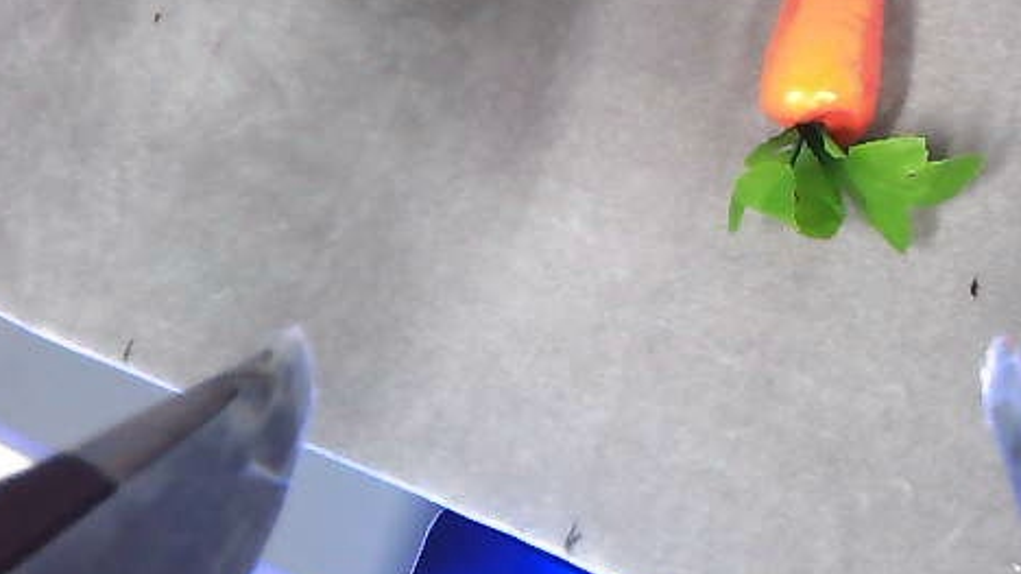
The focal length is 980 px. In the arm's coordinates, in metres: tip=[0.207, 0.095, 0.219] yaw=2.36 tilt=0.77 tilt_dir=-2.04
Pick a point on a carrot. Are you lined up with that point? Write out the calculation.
Carrot: pixel (825, 46)
Going straight down, the gripper lands at: (829, 471)
Error right in the picture ≈ 0.010 m
Error up in the picture ≈ 0.133 m
Picture right, in the arm's axes = (cos(yaw), sin(yaw)) = (cos(2.36), sin(2.36)) = (-0.710, 0.704)
Picture up, in the arm's axes = (-sin(yaw), cos(yaw)) = (-0.704, -0.710)
Move = error right * picture right + error up * picture up = 0.010 * (-0.710, 0.704) + 0.133 * (-0.704, -0.710) = (-0.101, -0.087) m
Target = tip + move = (0.207, 0.095) + (-0.101, -0.087) = (0.106, 0.008) m
Length of the move = sqrt((-0.101)^2 + (-0.087)^2) = 0.133 m
Lined up (within 0.02 m)? 0.133 >= 0.02, so no
